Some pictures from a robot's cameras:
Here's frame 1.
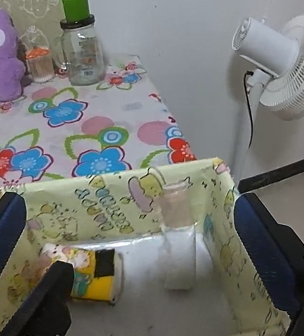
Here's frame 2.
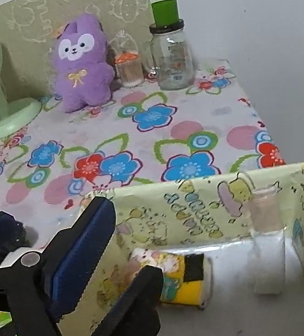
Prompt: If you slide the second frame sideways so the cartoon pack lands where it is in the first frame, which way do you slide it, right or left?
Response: Left.

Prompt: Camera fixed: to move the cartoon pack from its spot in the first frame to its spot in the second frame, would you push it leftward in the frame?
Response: No.

